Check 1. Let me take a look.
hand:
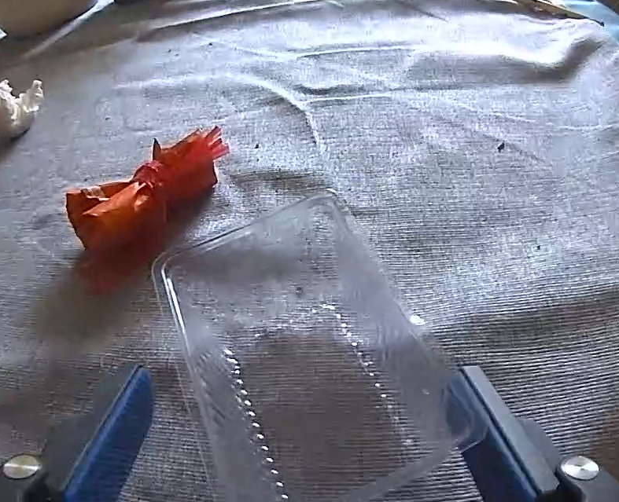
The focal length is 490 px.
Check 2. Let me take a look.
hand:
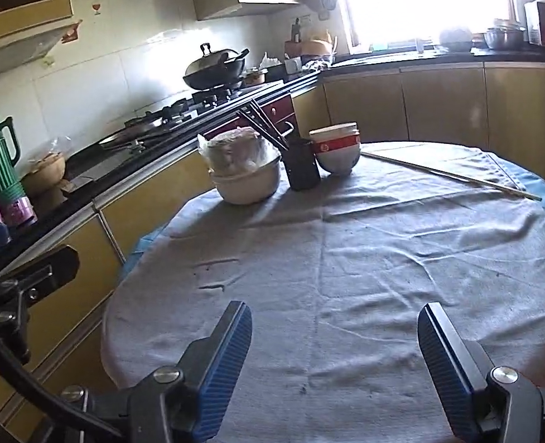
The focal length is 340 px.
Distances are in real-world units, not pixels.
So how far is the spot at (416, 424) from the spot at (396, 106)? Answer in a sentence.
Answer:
The direct distance between the spot at (416, 424) and the spot at (396, 106) works out to 64.1 in.
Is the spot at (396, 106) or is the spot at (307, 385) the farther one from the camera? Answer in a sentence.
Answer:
Ranking the spot at (396, 106) and the spot at (307, 385) by depth, the farther comes out as the spot at (396, 106).
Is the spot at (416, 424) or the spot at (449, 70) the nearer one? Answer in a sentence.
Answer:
Looking at the spot at (416, 424) and the spot at (449, 70), what sits nearer the lens is the spot at (416, 424).
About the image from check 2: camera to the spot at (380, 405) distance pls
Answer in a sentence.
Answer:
The distance between the lens and the spot at (380, 405) is 11.3 in.
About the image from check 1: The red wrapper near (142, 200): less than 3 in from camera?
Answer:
No.
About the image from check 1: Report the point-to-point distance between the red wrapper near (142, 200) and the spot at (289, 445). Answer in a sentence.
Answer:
The distance from the red wrapper near (142, 200) to the spot at (289, 445) is 4.4 in.
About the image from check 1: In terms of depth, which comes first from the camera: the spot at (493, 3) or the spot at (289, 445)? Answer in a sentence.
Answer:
Comparing how far the spot at (493, 3) and the spot at (289, 445) are from the camera, the nearer is the spot at (289, 445).
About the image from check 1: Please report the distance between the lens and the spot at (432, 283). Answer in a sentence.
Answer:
The estimated depth of the spot at (432, 283) from the camera is 6.6 in.
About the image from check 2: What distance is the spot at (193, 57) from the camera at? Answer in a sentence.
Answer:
The camera depth at the spot at (193, 57) is 66.9 in.
